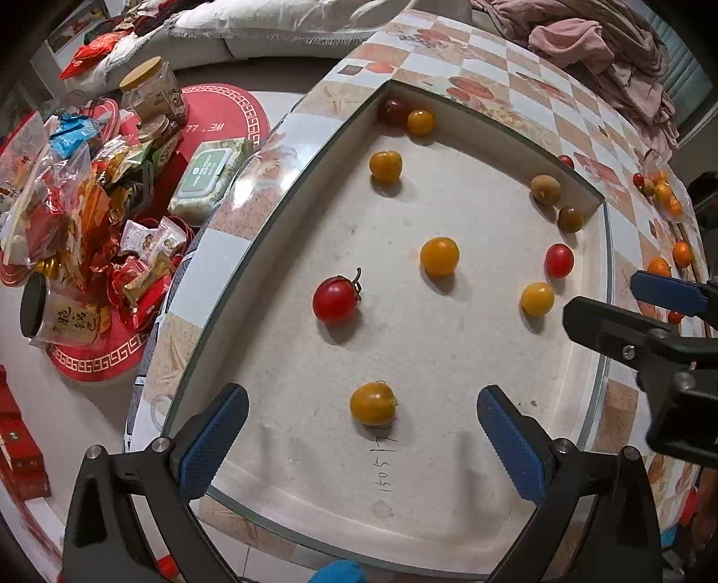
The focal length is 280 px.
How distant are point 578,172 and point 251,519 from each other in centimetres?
38.3

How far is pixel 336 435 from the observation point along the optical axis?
13.2 cm

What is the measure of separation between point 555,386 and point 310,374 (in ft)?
0.51

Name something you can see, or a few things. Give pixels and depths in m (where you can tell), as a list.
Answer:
- yellow tomato (374, 404): 0.119 m
- stem (356, 282)
- white tray (448, 484): 0.127 m

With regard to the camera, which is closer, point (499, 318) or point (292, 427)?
point (292, 427)

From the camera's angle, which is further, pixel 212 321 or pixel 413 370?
pixel 413 370

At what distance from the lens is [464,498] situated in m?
0.12

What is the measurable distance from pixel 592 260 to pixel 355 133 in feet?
0.67

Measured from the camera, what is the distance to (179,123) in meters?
0.41

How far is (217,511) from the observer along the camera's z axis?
0.11 meters

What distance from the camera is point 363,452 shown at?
13.0cm

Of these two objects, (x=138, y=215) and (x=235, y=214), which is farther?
(x=138, y=215)

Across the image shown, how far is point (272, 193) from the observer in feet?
0.56

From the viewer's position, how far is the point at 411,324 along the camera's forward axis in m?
0.15

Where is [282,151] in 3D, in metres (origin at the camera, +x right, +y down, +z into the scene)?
(-0.060, -0.117, 0.180)

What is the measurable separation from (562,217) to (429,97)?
140 mm

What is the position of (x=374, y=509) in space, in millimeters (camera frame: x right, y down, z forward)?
(7, 111, 122)

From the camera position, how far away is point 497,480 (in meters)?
0.13
